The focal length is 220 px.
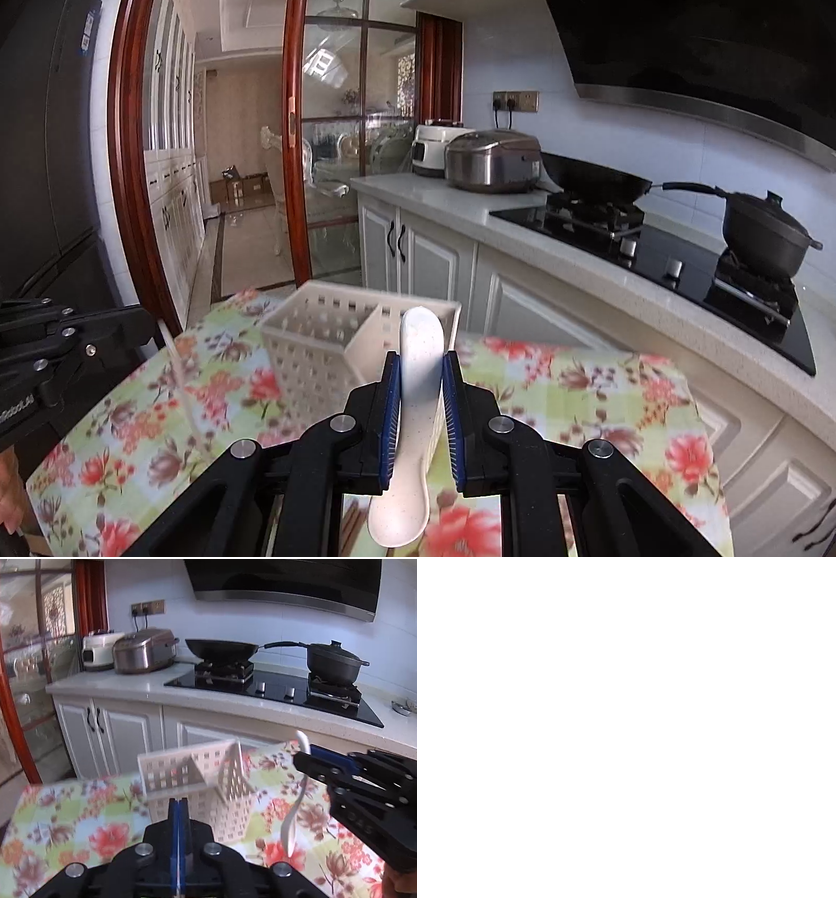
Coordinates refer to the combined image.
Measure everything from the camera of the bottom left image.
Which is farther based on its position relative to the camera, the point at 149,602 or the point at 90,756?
the point at 149,602

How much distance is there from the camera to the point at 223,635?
115.2 cm

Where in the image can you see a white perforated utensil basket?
[201, 780]

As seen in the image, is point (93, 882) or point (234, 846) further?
point (234, 846)

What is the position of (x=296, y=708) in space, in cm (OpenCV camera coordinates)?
(27.0, -6.4, 64.0)

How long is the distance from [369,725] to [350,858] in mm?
447

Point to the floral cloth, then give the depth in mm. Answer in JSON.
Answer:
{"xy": [71, 824], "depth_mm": 332}

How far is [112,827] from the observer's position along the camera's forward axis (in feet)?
1.126

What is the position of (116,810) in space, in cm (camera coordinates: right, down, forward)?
(-17.4, 15.6, 37.8)

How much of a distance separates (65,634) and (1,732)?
4.289 feet

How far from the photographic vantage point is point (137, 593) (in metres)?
1.204

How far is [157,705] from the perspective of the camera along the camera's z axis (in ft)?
2.614

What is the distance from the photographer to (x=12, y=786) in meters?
1.323

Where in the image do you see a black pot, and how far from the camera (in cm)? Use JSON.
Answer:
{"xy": [334, 662], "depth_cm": 67.7}

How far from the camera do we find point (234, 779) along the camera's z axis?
0.337 metres

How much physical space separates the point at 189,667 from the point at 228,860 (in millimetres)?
1123

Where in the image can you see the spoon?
(289, 831)

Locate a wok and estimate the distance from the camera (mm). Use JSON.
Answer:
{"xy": [221, 648], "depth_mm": 792}

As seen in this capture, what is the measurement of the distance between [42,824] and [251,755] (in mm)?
516

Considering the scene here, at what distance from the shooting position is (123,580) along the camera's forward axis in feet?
3.904

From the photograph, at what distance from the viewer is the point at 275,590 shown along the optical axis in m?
0.859

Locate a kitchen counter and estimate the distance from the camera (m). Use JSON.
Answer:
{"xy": [125, 683], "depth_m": 0.882}

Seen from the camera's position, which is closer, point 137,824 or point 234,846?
point 234,846
